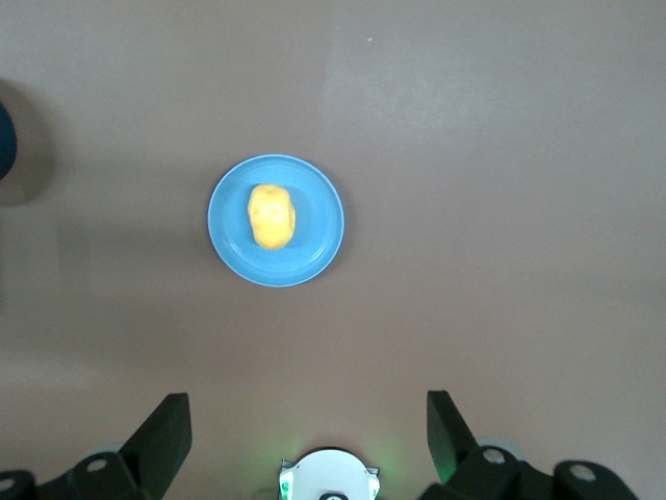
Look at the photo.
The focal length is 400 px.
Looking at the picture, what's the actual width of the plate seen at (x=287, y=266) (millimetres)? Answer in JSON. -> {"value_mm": 196}
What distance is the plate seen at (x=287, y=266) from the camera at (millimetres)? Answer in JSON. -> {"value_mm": 618}
